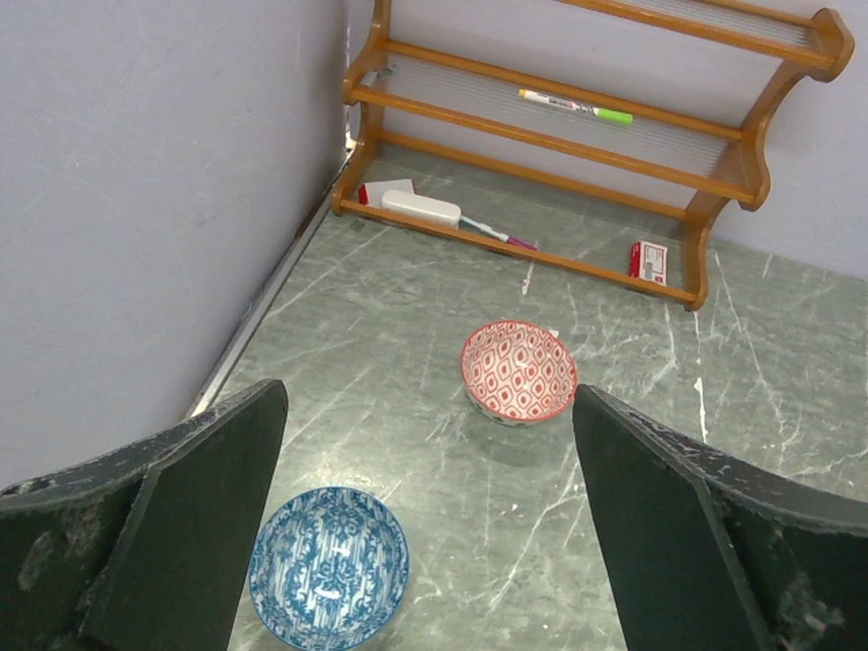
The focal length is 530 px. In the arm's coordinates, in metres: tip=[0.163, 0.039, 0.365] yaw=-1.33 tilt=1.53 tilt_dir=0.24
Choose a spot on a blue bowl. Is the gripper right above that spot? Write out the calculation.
Blue bowl: at (330, 563)
Going straight down, the gripper lands at: (369, 612)
Gap right in the picture ~ -0.035 m
Gap up in the picture ~ 0.038 m
Picture right, in the arm's axes = (cos(yaw), sin(yaw)) = (cos(-1.33), sin(-1.33)) = (0.238, -0.971)
Picture up, in the arm's axes = (-sin(yaw), cos(yaw)) = (0.971, 0.238)
Move = gap right * picture right + gap up * picture up = -0.035 * (0.238, -0.971) + 0.038 * (0.971, 0.238) = (0.029, 0.043) m
New position = tip + move = (0.163, 0.039) + (0.029, 0.043) = (0.192, 0.082) m
Length of the move = sqrt(0.029**2 + 0.043**2) = 0.052 m
Lined up (within 0.02 m)? 0.052 >= 0.02, so no
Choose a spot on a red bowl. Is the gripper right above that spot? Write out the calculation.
Red bowl: at (520, 372)
Going straight down, the gripper lands at: (369, 612)
Gap right in the picture ~ 0.143 m
Gap up in the picture ~ 0.242 m
Picture right, in the arm's axes = (cos(yaw), sin(yaw)) = (cos(-1.33), sin(-1.33)) = (0.238, -0.971)
Picture up, in the arm's axes = (-sin(yaw), cos(yaw)) = (0.971, 0.238)
Move = gap right * picture right + gap up * picture up = 0.143 * (0.238, -0.971) + 0.242 * (0.971, 0.238) = (0.269, -0.081) m
New position = tip + move = (0.163, 0.039) + (0.269, -0.081) = (0.432, -0.042) m
Length of the move = sqrt(0.269**2 + (-0.081)**2) = 0.281 m
Lined up (within 0.02 m)? 0.281 >= 0.02, so no
